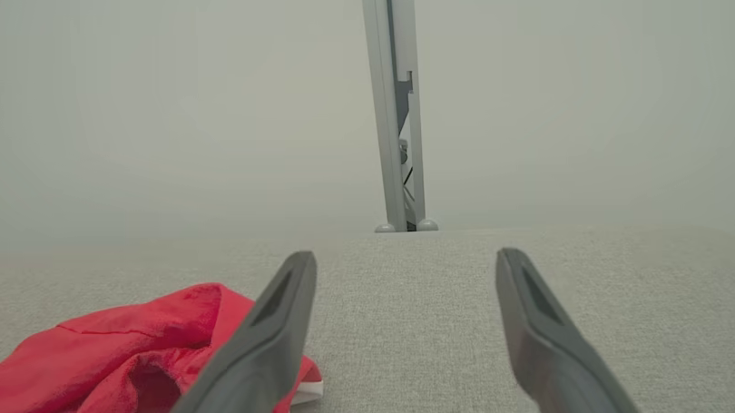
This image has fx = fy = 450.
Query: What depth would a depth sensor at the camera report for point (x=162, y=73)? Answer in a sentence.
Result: Point (x=162, y=73) sits about 74.3 cm away.
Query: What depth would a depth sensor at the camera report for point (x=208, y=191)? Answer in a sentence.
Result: Point (x=208, y=191) sits about 81.8 cm away.
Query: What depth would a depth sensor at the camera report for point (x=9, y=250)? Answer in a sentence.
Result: Point (x=9, y=250) sits about 90.3 cm away.
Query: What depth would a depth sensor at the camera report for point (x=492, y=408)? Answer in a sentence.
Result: Point (x=492, y=408) sits about 25.9 cm away.
